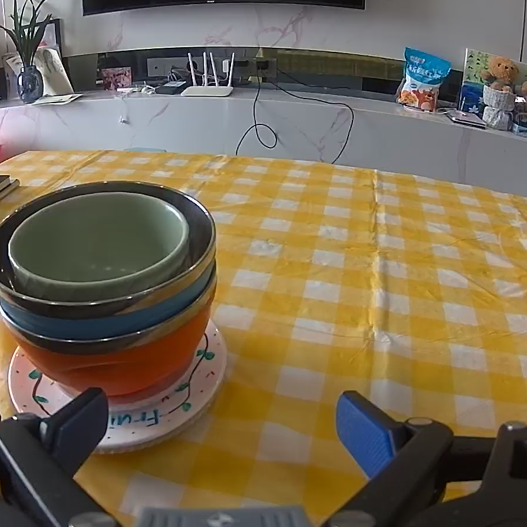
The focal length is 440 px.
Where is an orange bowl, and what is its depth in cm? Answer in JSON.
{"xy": [127, 371], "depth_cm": 21.4}
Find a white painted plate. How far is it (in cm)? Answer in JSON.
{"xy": [143, 419], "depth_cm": 25.0}
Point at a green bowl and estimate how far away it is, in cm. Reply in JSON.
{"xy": [98, 246], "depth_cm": 25.9}
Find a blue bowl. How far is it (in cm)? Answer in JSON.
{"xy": [58, 329], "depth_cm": 19.2}
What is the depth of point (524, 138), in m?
1.33
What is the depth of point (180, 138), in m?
1.71
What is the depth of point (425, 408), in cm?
26.6
